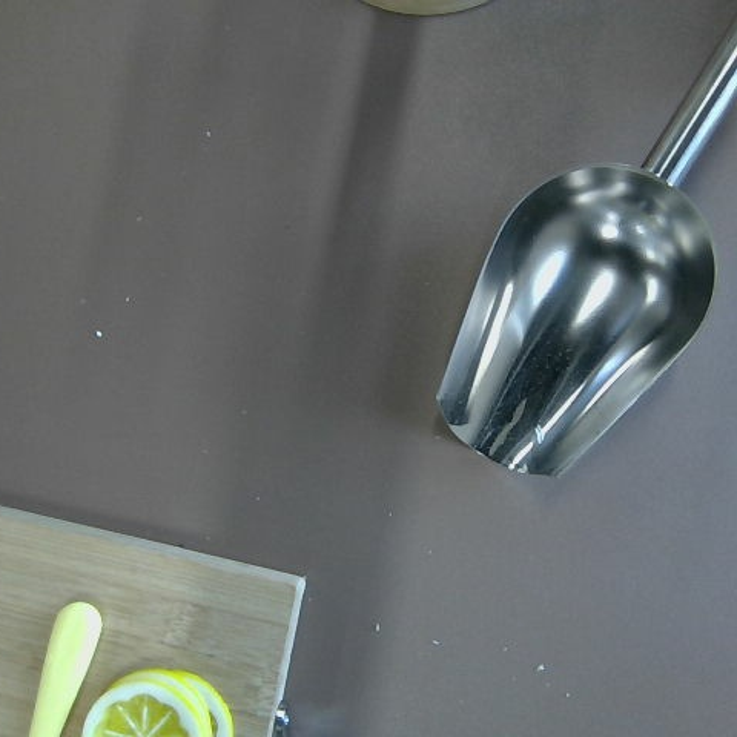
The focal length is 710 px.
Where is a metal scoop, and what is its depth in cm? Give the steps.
Pixel: (590, 298)
Endpoints: (549, 183), (712, 265)
Size in the image = √((712 - 549)² + (265 - 183)²) = 182 px
Actual size ≈ 7.7 cm
Depth = focal length × actual size / size in the image = 710 × 7.7 / 182 = 30.0 cm
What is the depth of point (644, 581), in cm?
34.0
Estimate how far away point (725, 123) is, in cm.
34.8
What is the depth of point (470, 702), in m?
0.34
